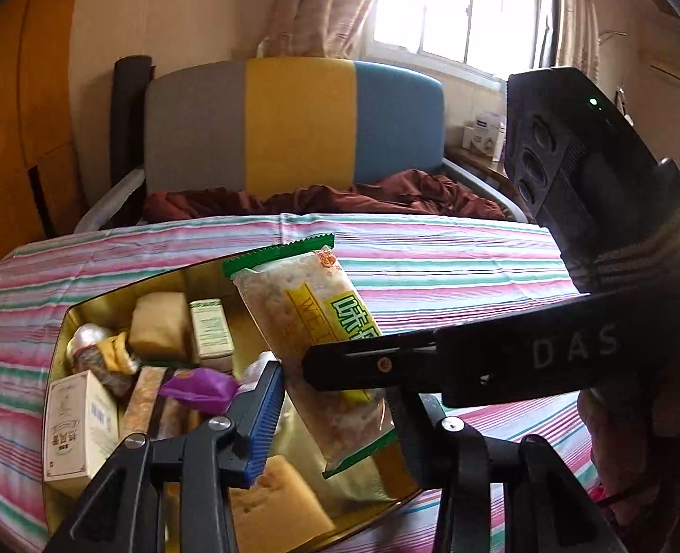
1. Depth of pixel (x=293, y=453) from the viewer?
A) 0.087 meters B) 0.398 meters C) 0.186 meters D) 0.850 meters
C
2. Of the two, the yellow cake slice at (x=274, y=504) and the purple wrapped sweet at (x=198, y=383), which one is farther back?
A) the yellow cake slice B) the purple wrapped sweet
B
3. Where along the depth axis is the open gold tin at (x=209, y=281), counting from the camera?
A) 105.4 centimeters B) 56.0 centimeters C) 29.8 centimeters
C
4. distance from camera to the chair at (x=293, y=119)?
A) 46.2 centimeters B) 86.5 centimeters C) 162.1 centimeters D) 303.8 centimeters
B
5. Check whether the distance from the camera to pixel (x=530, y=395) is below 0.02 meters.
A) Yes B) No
B
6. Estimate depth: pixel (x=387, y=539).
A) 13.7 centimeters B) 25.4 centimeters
A
